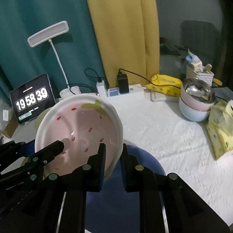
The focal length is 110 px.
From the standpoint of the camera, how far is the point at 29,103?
40.0cm

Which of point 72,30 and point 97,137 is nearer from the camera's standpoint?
point 97,137

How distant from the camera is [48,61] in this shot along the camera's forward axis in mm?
364

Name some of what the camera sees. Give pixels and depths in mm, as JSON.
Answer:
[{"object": "bowl", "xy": [81, 131], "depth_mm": 170}, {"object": "steel-lined pink pot", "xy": [197, 100], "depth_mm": 222}, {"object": "blue plate", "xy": [147, 161], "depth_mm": 172}, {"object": "white cloth", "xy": [167, 129], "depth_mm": 300}]

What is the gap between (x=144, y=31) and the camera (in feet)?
0.94

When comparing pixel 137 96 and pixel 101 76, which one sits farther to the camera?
pixel 101 76

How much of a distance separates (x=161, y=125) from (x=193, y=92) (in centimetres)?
14.9

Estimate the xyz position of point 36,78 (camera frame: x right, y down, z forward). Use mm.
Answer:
(-369, -179, 389)

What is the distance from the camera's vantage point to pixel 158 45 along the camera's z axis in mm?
323

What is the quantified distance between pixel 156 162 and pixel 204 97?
0.26 m

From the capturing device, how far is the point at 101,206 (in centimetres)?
17.4

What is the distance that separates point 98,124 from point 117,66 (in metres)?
0.31

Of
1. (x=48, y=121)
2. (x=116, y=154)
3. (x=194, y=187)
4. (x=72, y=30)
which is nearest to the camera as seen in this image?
(x=116, y=154)

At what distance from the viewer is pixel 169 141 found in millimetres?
270

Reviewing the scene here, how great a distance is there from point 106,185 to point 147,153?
0.12 m

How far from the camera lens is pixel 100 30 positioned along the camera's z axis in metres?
0.28

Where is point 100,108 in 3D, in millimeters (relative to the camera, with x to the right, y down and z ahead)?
(-21, -10, 141)

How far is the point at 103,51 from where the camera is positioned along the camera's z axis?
34.7 centimetres
